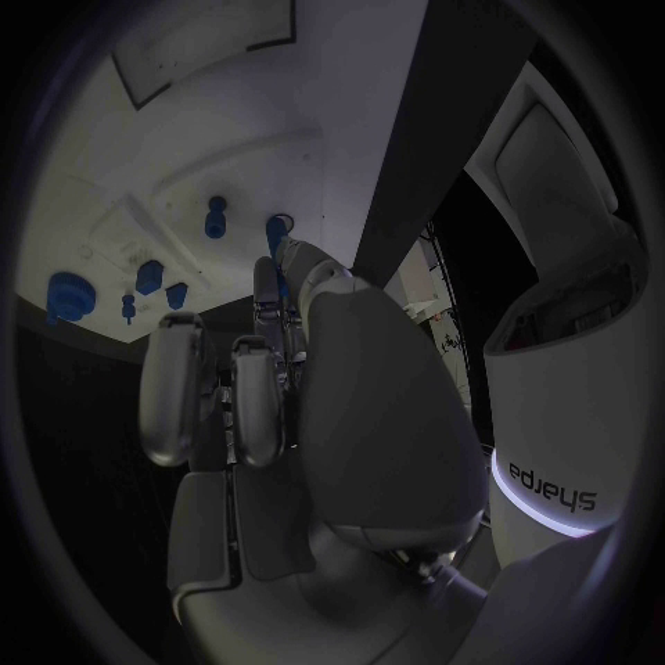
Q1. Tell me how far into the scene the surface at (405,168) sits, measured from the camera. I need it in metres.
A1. 0.118

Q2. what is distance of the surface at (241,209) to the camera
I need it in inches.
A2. 4.3

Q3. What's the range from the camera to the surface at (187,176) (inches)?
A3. 2.9

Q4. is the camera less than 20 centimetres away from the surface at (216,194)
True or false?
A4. true

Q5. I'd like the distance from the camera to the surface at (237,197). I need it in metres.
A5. 0.100

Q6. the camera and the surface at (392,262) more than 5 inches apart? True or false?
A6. true

